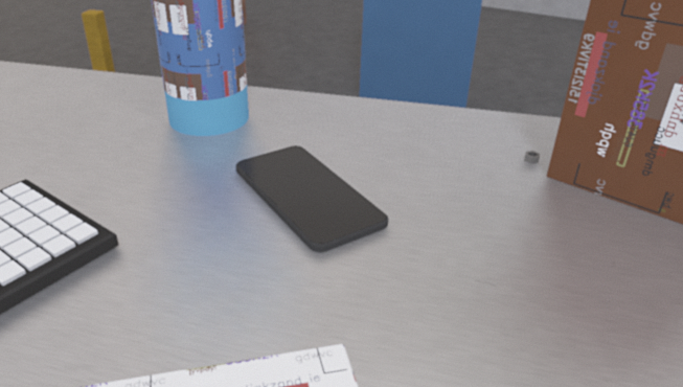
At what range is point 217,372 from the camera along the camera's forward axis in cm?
29.1

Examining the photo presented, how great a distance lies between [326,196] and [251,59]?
2420 millimetres

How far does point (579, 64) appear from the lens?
1.545 ft

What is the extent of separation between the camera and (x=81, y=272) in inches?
15.81

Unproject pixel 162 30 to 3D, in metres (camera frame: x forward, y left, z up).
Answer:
(0.534, 0.173, 0.157)

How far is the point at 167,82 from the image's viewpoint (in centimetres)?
56.5

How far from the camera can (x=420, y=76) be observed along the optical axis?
6.924ft

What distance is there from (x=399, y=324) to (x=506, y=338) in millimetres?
67

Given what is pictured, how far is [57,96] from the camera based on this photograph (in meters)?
0.66

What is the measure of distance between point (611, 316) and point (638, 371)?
45 millimetres

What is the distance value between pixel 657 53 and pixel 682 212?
0.13 m

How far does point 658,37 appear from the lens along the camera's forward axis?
0.43 metres

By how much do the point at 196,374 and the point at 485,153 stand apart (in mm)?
376

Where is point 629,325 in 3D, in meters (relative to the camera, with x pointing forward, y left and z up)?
(0.379, -0.183, -0.084)

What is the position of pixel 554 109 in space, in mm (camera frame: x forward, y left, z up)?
(2332, -852, 340)

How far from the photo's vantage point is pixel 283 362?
11.77 inches

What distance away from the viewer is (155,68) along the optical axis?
263.6cm

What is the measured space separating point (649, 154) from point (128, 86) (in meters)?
0.57
